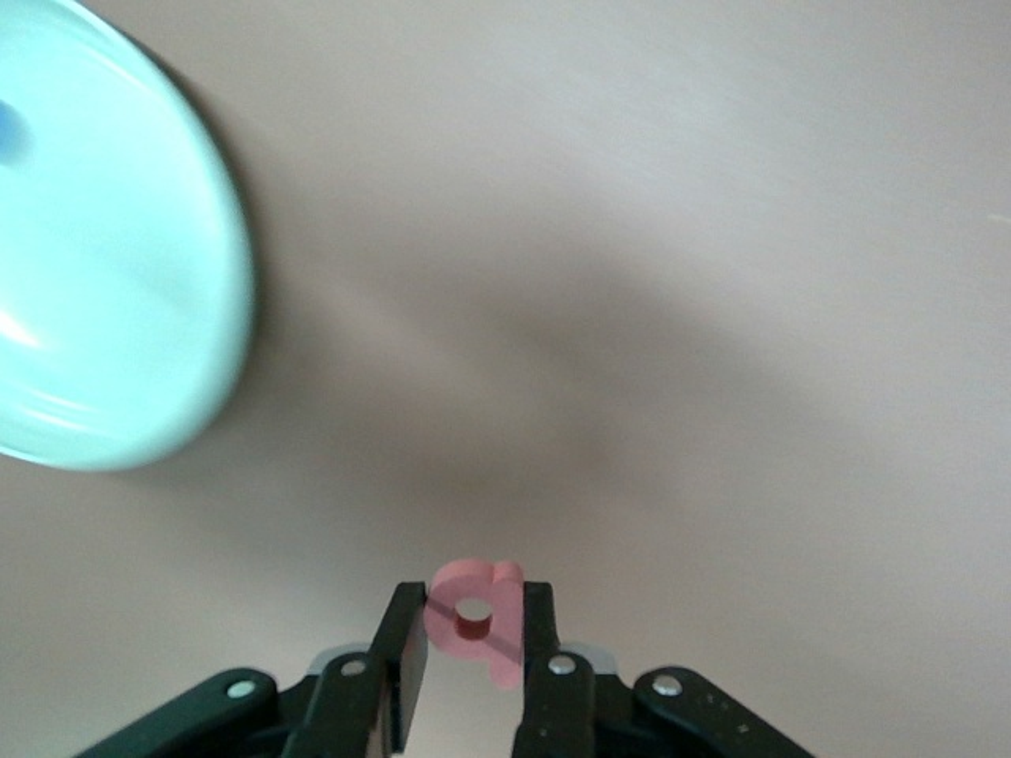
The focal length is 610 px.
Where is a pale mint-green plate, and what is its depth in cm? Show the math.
Pixel: (128, 261)
Opposite edges: (127, 40), (127, 466)
Span in pixels = 466 - 40 = 426 px
Real span ≈ 17.8 cm
Depth = focal length · real span / span in pixels = 610 · 17.8 / 426 = 25.5 cm
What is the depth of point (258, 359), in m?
0.275
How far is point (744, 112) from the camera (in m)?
0.218
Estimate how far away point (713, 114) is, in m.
0.220
